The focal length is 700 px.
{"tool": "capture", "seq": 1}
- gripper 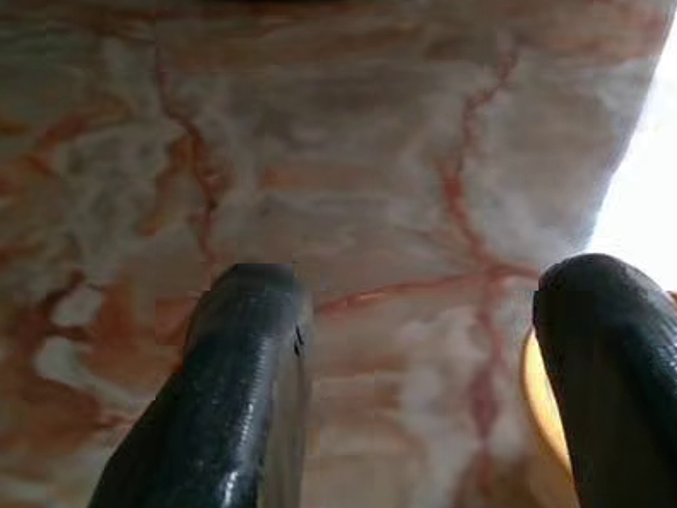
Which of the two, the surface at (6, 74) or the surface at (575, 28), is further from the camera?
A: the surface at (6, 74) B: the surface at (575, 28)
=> B: the surface at (575, 28)
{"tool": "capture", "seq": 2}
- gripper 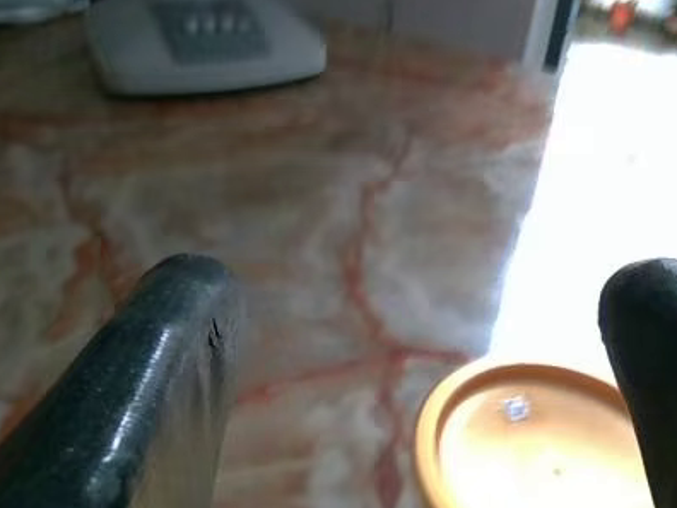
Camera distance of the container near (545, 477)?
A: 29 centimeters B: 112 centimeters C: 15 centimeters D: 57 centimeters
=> A: 29 centimeters
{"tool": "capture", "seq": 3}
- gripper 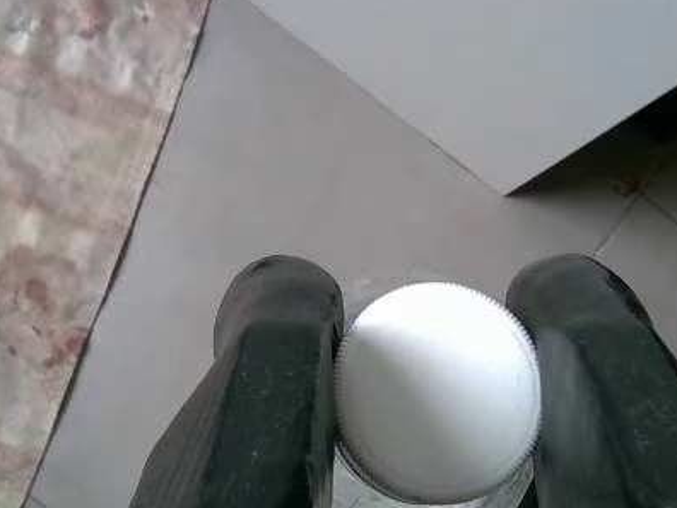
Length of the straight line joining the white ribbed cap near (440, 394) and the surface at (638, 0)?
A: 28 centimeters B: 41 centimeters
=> A: 28 centimeters
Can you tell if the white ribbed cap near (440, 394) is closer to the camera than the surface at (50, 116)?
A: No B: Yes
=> B: Yes
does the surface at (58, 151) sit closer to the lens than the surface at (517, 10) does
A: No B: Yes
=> A: No
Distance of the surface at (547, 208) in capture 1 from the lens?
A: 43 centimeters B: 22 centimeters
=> A: 43 centimeters
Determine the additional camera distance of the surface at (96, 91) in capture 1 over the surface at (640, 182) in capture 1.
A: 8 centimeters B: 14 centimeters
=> A: 8 centimeters
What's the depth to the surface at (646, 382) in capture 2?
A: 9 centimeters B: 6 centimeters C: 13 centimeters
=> A: 9 centimeters
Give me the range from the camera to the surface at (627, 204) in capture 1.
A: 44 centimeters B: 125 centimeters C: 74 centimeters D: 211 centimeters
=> A: 44 centimeters
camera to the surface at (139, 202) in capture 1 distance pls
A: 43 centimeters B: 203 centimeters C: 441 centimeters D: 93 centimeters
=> A: 43 centimeters
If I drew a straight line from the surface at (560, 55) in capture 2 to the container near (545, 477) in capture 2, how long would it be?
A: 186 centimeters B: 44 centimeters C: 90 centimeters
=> C: 90 centimeters
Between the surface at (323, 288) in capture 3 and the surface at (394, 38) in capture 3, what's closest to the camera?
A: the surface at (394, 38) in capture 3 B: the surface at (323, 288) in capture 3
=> B: the surface at (323, 288) in capture 3
